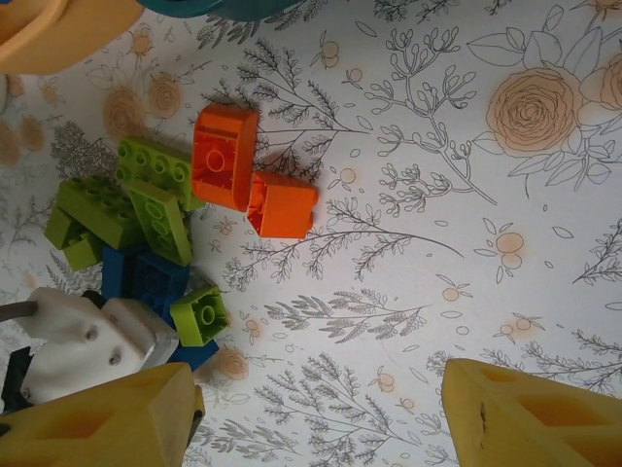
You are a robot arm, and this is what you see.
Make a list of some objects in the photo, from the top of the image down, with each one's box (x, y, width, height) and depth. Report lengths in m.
1. orange toy block: [192, 104, 67, 108], 0.218 m
2. green toy block: [116, 137, 89, 74], 0.245 m
3. orange toy block: [247, 171, 72, 67], 0.213 m
4. green toy block: [57, 176, 88, 73], 0.265 m
5. green toy block: [127, 180, 65, 87], 0.247 m
6. green toy block: [45, 204, 42, 46], 0.281 m
7. green toy block: [63, 232, 41, 39], 0.276 m
8. blue toy block: [131, 251, 59, 77], 0.269 m
9. green toy block: [170, 286, 58, 61], 0.260 m
10. blue toy block: [168, 341, 51, 31], 0.273 m

